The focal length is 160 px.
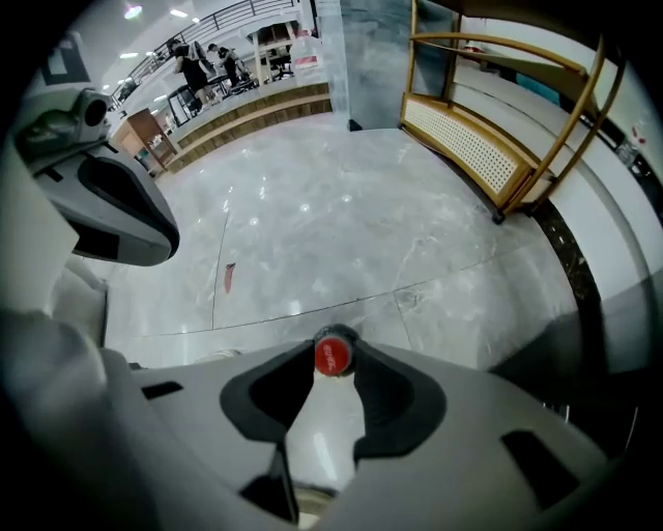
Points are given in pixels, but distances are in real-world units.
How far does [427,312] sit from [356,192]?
36.6 centimetres

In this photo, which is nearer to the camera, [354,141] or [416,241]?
[416,241]

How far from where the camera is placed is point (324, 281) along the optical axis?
1.067 feet

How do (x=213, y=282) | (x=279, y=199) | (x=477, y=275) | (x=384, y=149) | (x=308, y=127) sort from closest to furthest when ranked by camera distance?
(x=477, y=275)
(x=213, y=282)
(x=279, y=199)
(x=384, y=149)
(x=308, y=127)

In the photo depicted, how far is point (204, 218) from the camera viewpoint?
1.559 feet

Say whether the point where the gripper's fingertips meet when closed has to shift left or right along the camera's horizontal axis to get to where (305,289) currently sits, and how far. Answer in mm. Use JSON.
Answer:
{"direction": "left", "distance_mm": 55}

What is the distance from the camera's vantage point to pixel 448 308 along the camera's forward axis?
0.897ft

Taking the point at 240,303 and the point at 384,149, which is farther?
the point at 384,149

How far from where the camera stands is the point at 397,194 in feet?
1.371

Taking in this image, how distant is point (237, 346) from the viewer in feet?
0.916

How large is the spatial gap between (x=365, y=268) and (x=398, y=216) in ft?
0.577

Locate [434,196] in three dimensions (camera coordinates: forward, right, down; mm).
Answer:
(405, 302, -210)

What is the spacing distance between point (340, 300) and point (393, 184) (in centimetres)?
39.0

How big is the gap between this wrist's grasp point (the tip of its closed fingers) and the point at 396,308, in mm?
223

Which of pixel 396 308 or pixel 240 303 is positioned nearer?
pixel 396 308

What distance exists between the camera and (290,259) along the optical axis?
1.167 feet

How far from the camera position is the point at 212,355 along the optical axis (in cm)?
27.0

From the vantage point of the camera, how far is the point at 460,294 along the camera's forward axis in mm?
282

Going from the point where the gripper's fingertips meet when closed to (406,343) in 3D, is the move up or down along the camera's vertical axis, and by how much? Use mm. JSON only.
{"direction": "down", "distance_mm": 90}

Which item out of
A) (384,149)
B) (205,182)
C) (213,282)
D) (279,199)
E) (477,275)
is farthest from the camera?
(205,182)

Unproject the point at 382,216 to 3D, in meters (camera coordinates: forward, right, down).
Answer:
(0.386, 0.124, -0.129)

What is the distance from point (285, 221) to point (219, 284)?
24.2cm

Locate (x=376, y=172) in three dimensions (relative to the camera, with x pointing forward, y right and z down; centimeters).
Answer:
(47.2, 14.0, -31.3)

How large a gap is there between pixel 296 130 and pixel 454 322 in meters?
1.144

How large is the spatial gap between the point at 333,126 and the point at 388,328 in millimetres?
1028

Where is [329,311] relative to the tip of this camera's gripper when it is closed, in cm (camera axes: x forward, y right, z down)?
(19.1, -0.2, 3.6)

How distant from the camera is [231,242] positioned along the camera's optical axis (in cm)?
40.2
